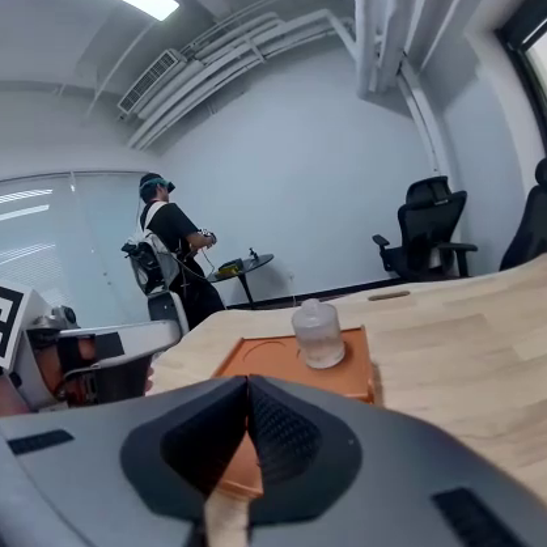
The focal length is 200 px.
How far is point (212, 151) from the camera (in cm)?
218.6
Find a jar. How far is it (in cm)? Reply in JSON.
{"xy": [318, 334], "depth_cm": 25.1}
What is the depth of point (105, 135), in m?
1.833
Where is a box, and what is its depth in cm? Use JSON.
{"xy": [270, 352], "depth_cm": 34.7}
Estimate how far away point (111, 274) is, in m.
1.868
